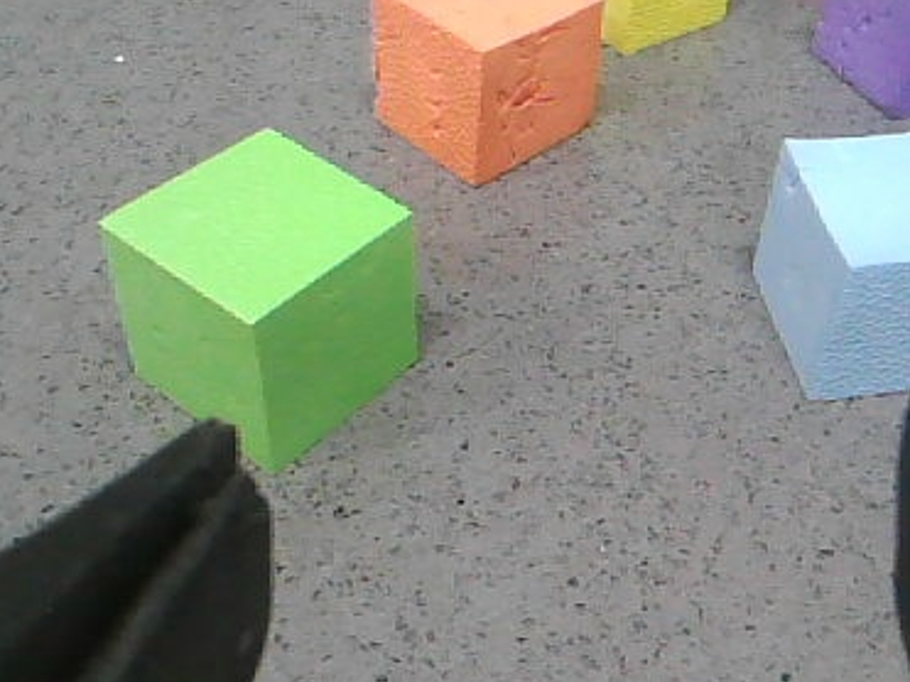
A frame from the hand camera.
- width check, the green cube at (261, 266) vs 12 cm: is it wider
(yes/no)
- no
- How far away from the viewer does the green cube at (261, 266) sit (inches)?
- That's 12.6 in.
